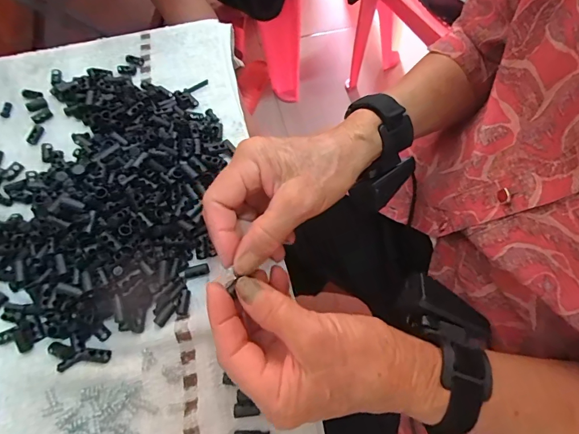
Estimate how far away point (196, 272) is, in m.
0.320
